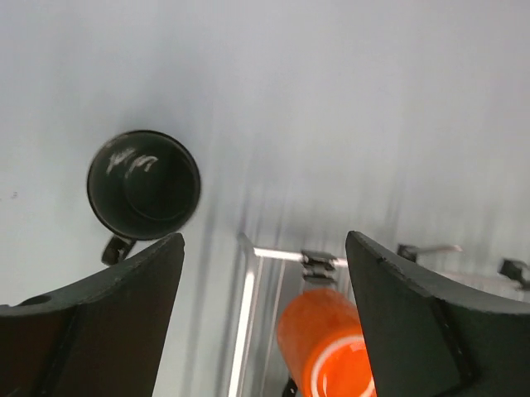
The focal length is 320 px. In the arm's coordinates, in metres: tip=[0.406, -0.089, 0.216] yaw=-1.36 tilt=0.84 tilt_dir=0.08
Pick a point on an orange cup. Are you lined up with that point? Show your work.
Orange cup: pixel (327, 339)
Spot straight below the gripper: (239, 208)
Error right in the picture ≈ 0.060 m
Error up in the picture ≈ -0.096 m
Picture right, in the arm's axes = (cos(yaw), sin(yaw)) = (cos(-1.36), sin(-1.36)) = (0.209, -0.978)
Picture up, in the arm's axes = (-sin(yaw), cos(yaw)) = (0.978, 0.209)
Move = error right * picture right + error up * picture up = 0.060 * (0.209, -0.978) + (-0.096) * (0.978, 0.209) = (-0.081, -0.079) m
New position = tip + move = (0.406, -0.089) + (-0.081, -0.079) = (0.325, -0.168) m
Distance to move = sqrt((-0.081)^2 + (-0.079)^2) = 0.113 m
Lined up (within 0.02 m)? 0.113 >= 0.02, so no
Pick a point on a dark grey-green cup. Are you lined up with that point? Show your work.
Dark grey-green cup: pixel (144, 185)
Spot straight below the gripper: (239, 208)
Error right in the picture ≈ -0.100 m
Error up in the picture ≈ 0.025 m
Picture right, in the arm's axes = (cos(yaw), sin(yaw)) = (cos(-1.36), sin(-1.36)) = (0.209, -0.978)
Picture up, in the arm's axes = (-sin(yaw), cos(yaw)) = (0.978, 0.209)
Move = error right * picture right + error up * picture up = -0.100 * (0.209, -0.978) + 0.025 * (0.978, 0.209) = (0.004, 0.103) m
New position = tip + move = (0.406, -0.089) + (0.004, 0.103) = (0.410, 0.014) m
Distance to move = sqrt(0.004^2 + 0.103^2) = 0.103 m
Lined up (within 0.02 m)? 0.103 >= 0.02, so no
